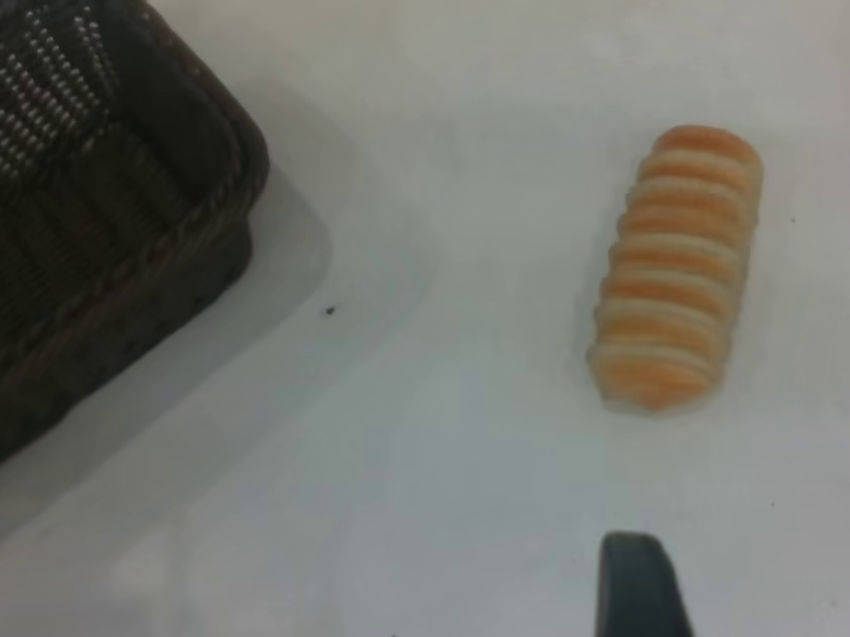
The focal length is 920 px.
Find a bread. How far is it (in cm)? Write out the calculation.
Pixel: (678, 267)
Edge pixels: (643, 409), (711, 127)
Size in the image = sqrt((711 - 643)**2 + (409 - 127)**2) = 290 px
Actual size ~ 14.4 cm
Depth = focal length * actual size / size in the image = 920 * 14.4 / 290 = 45.7 cm
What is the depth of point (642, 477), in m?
0.429
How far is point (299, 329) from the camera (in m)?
0.490
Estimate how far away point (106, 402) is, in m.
0.493
